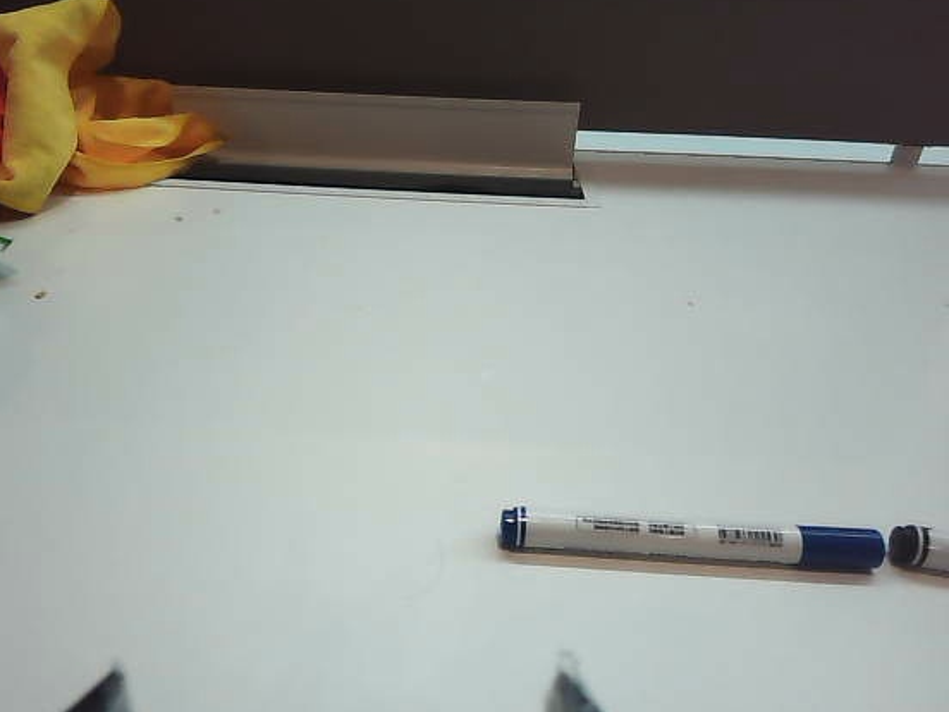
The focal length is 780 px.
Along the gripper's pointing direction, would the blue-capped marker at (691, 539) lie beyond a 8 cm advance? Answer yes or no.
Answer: Yes.
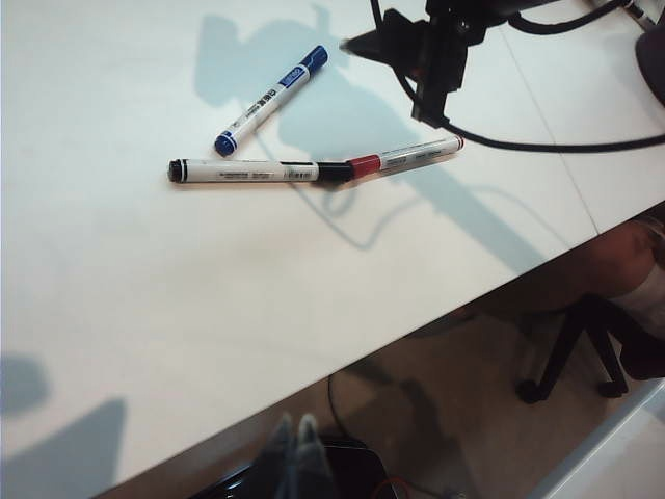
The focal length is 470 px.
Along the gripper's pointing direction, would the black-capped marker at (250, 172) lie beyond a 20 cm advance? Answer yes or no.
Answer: Yes.
